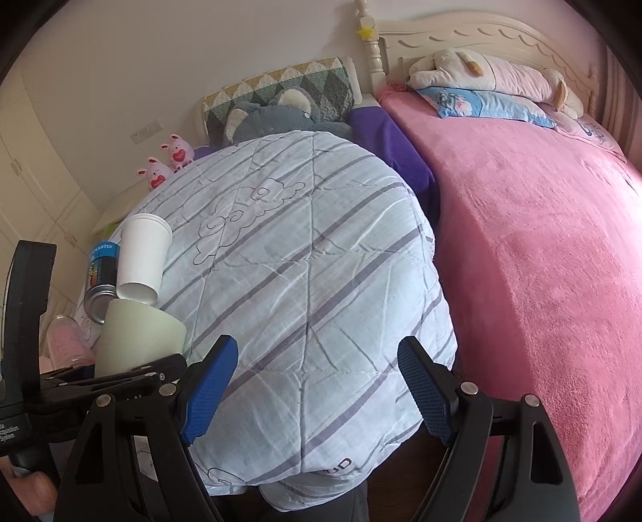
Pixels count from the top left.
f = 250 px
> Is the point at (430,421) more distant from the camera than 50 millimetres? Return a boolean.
true
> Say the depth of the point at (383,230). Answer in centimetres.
Around 21.8 centimetres.
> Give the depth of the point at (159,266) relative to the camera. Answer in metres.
Roughly 0.241 metres.
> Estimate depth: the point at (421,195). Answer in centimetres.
Depth: 52.2 centimetres.
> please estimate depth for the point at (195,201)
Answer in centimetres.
About 34.7 centimetres.
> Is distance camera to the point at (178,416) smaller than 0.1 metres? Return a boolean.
true
